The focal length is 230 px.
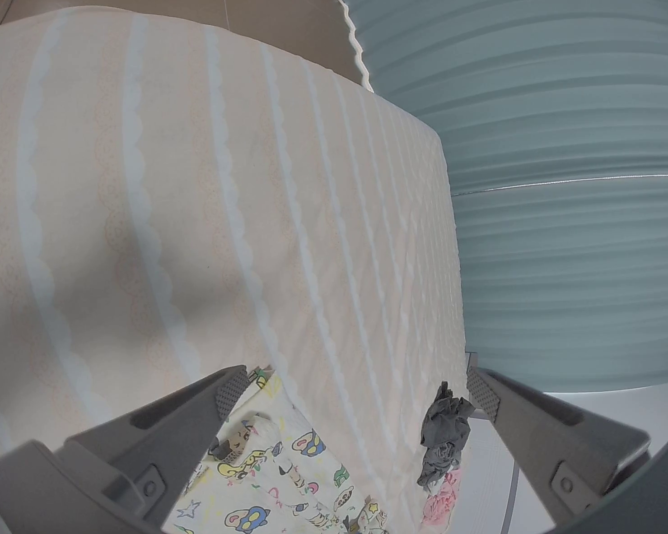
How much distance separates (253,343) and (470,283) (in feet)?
5.224

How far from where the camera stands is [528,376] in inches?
56.18

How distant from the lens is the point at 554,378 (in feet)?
4.210

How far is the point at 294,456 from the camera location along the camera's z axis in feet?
0.700

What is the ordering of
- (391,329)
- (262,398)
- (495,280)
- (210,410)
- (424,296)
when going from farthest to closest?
(495,280)
(424,296)
(391,329)
(262,398)
(210,410)

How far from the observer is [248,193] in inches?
8.37

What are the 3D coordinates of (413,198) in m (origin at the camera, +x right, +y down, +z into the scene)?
(0.207, -0.181, 0.578)

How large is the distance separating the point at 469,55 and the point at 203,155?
158.0 centimetres

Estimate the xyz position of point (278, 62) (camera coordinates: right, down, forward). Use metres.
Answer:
(-0.077, -0.259, 0.236)

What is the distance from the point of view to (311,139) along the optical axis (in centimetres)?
28.3

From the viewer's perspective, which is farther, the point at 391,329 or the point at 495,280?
the point at 495,280

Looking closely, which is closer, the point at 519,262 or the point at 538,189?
the point at 538,189

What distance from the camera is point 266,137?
8.97 inches

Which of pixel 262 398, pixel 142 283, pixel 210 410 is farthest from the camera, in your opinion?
pixel 262 398

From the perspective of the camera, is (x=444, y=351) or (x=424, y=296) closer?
(x=424, y=296)

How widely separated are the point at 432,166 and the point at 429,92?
0.788 m

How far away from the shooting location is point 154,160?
0.142 meters

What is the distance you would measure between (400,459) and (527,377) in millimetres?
1776

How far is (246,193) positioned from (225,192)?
0.022 meters

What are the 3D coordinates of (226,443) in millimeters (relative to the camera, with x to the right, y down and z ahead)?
(-89, 141, 155)

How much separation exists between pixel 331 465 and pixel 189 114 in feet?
1.398

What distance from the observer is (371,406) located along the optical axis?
371 millimetres

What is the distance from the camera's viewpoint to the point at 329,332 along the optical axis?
0.980 ft
